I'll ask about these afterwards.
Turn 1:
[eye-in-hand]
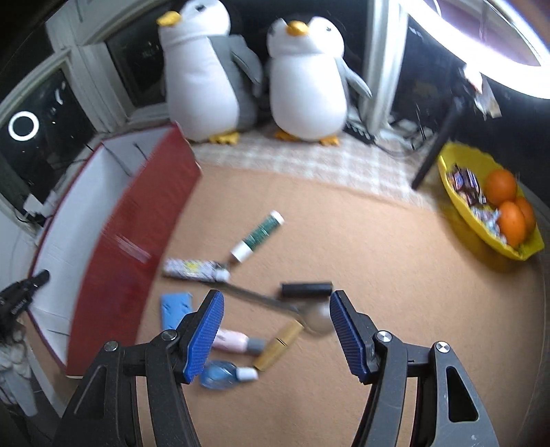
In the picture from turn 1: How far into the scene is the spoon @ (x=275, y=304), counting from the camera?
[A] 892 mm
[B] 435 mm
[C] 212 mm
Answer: C
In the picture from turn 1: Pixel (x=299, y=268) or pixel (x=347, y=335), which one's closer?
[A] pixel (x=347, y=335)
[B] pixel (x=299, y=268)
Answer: A
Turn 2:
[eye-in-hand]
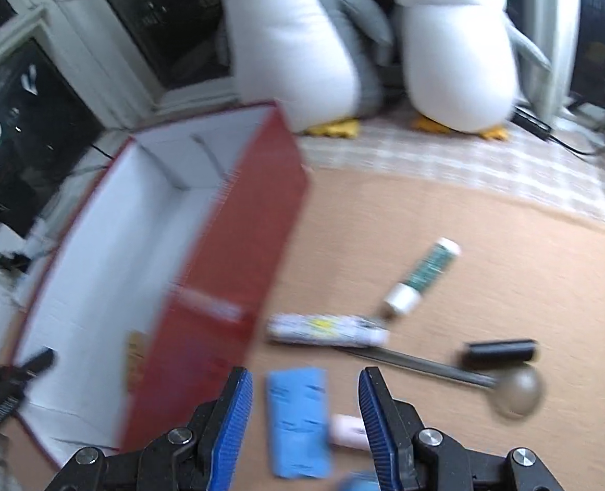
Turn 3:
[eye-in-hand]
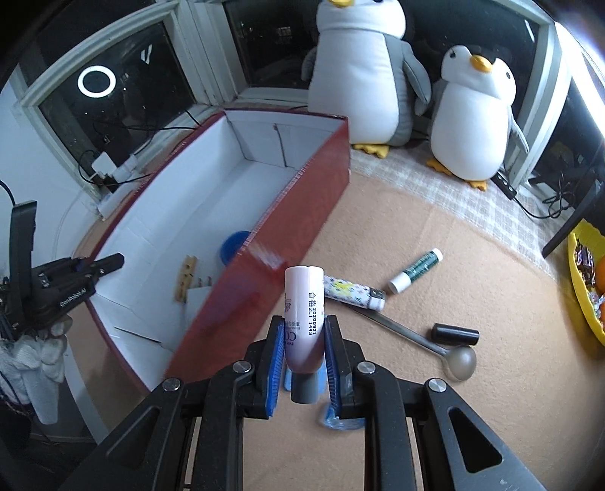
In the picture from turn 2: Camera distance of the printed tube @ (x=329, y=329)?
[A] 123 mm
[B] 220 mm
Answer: B
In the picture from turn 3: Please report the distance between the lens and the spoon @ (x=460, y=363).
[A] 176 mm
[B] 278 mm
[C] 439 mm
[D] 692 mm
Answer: A
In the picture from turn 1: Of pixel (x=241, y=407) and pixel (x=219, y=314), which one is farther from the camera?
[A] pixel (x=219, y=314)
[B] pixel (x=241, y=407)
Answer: B
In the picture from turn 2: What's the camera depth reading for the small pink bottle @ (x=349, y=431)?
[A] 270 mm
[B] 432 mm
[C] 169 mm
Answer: C
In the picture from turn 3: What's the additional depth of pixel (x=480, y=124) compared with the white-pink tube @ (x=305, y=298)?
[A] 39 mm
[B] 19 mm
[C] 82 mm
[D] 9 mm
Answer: C
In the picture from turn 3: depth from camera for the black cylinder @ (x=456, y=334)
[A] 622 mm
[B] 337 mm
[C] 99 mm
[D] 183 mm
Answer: D
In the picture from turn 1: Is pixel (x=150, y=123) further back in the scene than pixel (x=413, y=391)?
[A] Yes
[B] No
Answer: A
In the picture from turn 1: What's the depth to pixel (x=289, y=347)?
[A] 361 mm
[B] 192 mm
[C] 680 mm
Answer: B
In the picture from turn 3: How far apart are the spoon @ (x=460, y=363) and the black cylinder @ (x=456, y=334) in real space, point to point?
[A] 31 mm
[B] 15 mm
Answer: A
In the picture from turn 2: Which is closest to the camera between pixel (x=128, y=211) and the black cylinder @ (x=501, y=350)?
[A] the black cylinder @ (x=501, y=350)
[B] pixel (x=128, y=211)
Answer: A
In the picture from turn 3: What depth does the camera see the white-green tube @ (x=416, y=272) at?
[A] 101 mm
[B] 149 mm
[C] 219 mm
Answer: C
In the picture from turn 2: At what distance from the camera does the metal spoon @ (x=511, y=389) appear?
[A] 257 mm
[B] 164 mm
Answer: B
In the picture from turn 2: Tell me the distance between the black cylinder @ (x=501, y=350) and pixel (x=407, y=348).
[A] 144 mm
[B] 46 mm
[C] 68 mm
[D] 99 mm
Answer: C
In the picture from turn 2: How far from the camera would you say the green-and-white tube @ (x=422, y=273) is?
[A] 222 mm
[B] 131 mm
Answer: A
